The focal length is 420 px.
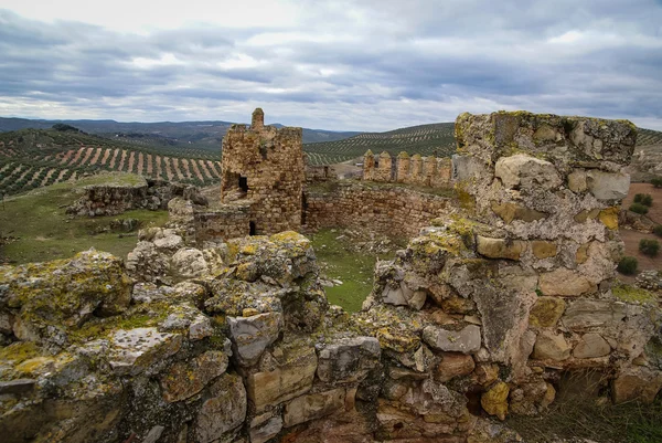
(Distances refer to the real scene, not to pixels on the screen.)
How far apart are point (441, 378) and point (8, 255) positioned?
840cm

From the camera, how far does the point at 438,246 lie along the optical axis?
3.31 m

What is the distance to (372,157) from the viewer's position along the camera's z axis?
49.5 feet

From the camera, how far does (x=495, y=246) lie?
3246 mm

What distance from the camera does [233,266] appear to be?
2988 mm

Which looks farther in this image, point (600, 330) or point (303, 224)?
point (303, 224)

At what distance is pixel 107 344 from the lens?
2209 millimetres

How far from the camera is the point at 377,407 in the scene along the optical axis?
3123 mm

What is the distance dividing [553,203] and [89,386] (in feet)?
10.7

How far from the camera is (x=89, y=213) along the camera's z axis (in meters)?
11.2

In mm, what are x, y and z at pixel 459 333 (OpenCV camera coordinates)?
(995, 862, 3236)

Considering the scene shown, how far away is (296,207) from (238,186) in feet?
5.80

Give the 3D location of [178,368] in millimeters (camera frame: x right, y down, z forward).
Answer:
(-852, 818, 2332)

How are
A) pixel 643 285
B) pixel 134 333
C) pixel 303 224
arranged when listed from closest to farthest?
pixel 134 333 → pixel 643 285 → pixel 303 224

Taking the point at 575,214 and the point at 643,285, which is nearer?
the point at 575,214

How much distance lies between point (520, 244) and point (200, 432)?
8.59 feet

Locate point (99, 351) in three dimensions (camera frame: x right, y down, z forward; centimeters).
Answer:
(-119, 67, 215)

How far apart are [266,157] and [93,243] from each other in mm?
4738

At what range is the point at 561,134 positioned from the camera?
338 centimetres

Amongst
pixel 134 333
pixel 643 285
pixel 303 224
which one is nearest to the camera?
pixel 134 333

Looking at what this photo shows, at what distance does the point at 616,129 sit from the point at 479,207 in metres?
1.16

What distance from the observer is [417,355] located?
3.12 meters

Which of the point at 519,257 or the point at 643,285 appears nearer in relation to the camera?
the point at 519,257
